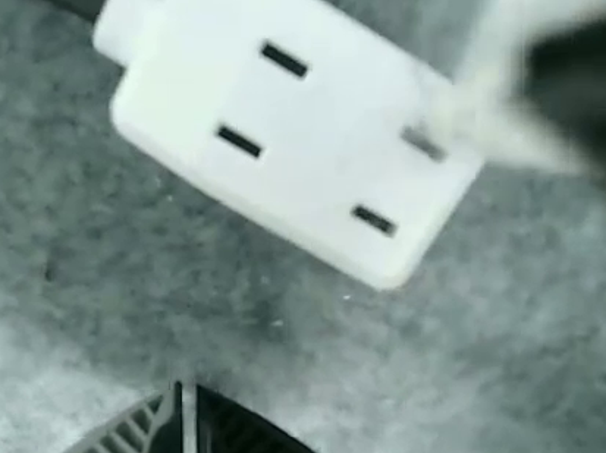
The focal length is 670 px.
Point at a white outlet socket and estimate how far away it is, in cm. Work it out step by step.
Location: (292, 120)
Edges: (107, 0), (451, 213)
Size in the image = √((451 - 107)² + (213 - 0)²) = 405 px
Real size ≈ 5.3 cm
Distance = focal length × real size / size in the image = 670 × 5.3 / 405 = 8.8 cm
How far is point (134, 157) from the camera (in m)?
0.104
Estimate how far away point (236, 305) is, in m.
0.112
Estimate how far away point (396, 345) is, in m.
0.114
